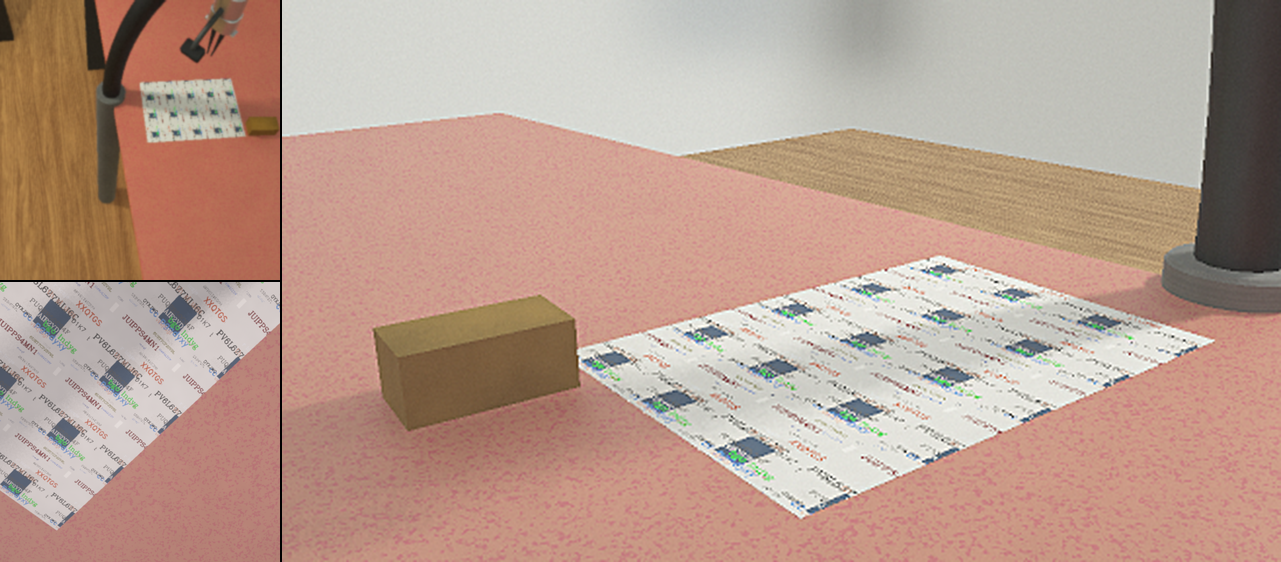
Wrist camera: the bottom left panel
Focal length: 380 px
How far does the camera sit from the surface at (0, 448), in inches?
around 12.2 in
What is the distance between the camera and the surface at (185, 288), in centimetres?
around 27.1 cm
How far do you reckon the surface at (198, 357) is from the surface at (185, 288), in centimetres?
around 5.0 cm
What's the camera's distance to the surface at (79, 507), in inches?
around 13.3 in
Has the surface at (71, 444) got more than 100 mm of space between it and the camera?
yep
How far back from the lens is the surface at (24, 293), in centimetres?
around 26.6 cm
